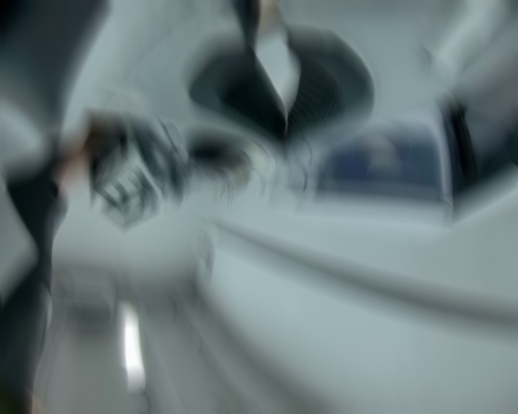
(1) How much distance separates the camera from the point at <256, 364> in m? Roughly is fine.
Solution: Roughly 1.5 m
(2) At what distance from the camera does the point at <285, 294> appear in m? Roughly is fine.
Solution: Roughly 1.4 m
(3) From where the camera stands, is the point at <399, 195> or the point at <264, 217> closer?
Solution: The point at <399, 195>
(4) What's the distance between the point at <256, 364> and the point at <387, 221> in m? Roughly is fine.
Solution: Roughly 2.5 m
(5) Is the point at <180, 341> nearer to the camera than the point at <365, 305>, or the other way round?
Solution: The point at <365, 305>
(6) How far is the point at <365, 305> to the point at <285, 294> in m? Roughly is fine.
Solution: Roughly 0.8 m
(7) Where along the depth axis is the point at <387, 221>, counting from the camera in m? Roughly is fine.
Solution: Roughly 0.3 m
